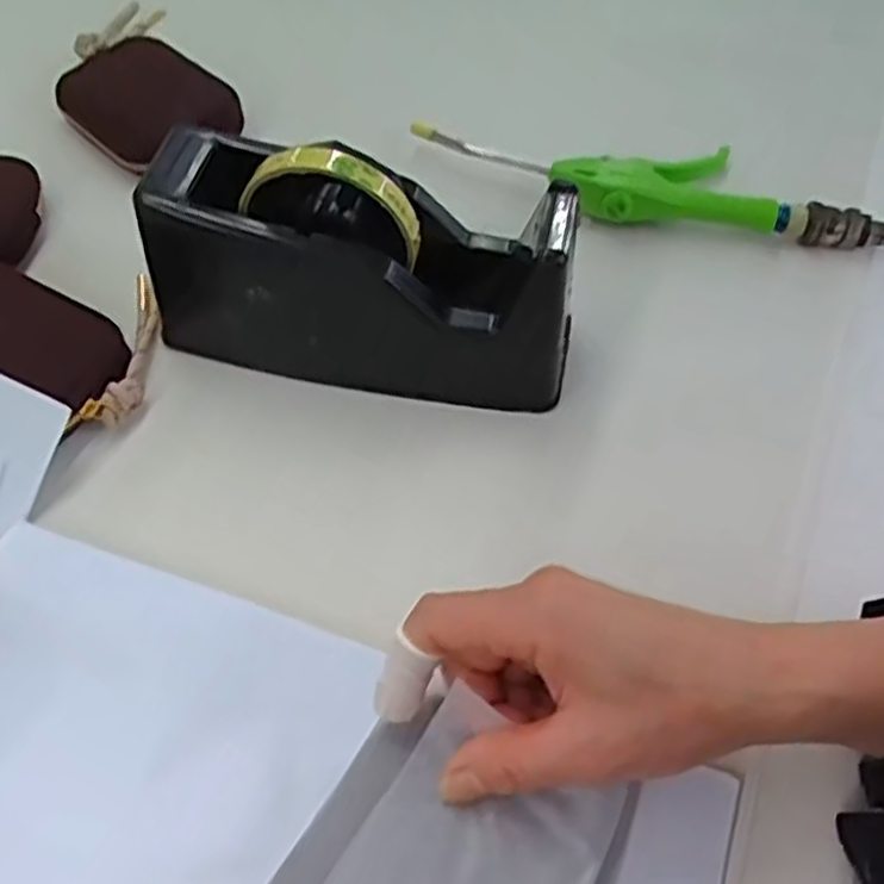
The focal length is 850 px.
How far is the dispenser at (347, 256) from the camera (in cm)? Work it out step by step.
Edge pixels: (137, 228), (569, 301)
Actual size ≈ 20.9 cm
Size in pixels = √((569 - 137)² + (301 - 228)²) = 438 px
Distance from the camera = focal length × actual size / size in pixels = 850 × 20.9 / 438 = 40.6 cm
